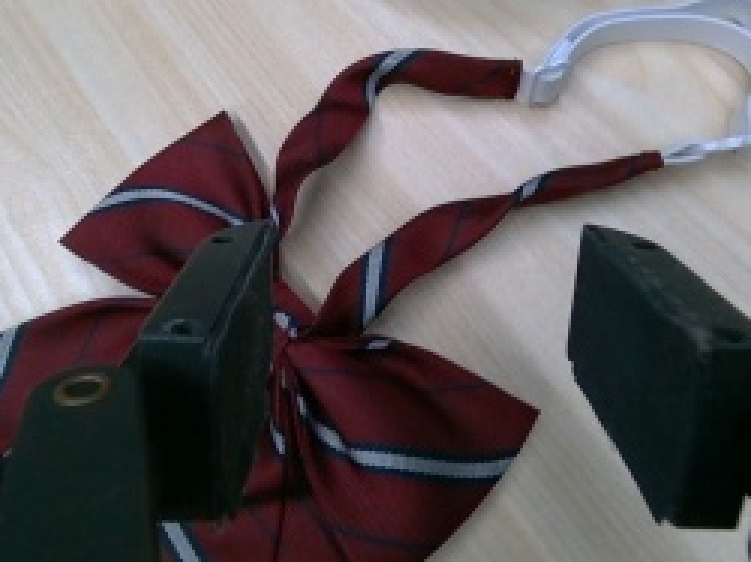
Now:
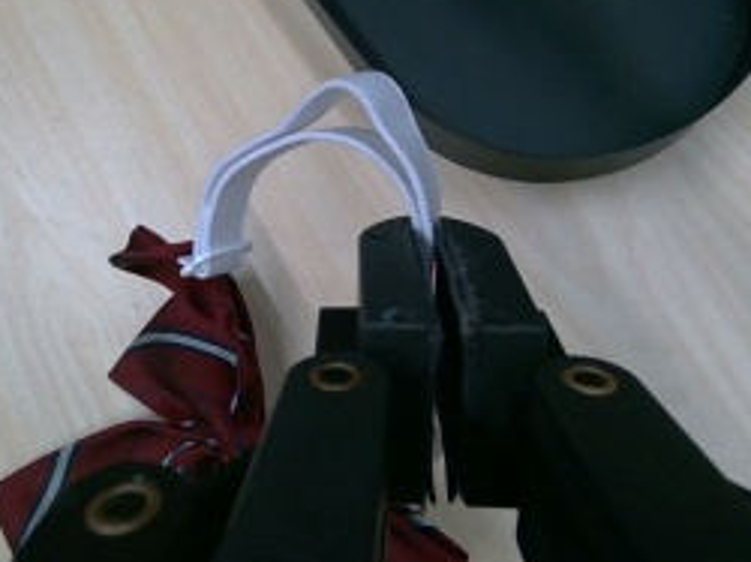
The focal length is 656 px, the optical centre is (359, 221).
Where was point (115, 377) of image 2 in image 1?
[71, 245]
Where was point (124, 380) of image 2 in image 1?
[84, 248]
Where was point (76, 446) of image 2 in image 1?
[21, 328]
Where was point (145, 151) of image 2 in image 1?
[96, 7]
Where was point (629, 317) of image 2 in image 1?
[681, 110]
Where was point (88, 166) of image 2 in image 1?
[32, 31]
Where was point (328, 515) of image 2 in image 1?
on the gripper
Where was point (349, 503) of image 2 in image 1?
on the gripper
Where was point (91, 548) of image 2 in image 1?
on the gripper
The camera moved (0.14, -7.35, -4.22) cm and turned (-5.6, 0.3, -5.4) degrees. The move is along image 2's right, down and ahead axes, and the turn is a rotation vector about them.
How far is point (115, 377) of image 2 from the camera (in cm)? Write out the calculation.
Same point in image 1: (71, 245)
Lens distortion: small
Without the rotation = (71, 245) rotated by (5.6, -0.3, 5.4) degrees = (68, 153)
Shift in y = 153 - 377 = -224 px
Pixels from centre = 153 - 221 = -68 px
Depth = (focal length * move down - pixels from centre * move ahead) / shift = (656 * (-7.35) - (-68) * (-4.22)) / (-224) = (-4821.6 - 286.96) / (-224) = -5108.56 / (-224) = 22.8 cm
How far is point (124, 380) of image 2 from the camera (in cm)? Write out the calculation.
Same point in image 1: (84, 248)
Lens distortion: small
Without the rotation = (84, 248) rotated by (5.6, -0.3, 5.4) degrees = (81, 158)
Shift in y = 158 - 380 = -222 px
Pixels from centre = 158 - 221 = -63 px
Depth = (focal length * move down - pixels from centre * move ahead) / shift = (656 * (-7.35) - (-63) * (-4.22)) / (-222) = (-4821.6 - 265.86) / (-222) = -5087.46 / (-222) = 22.9 cm
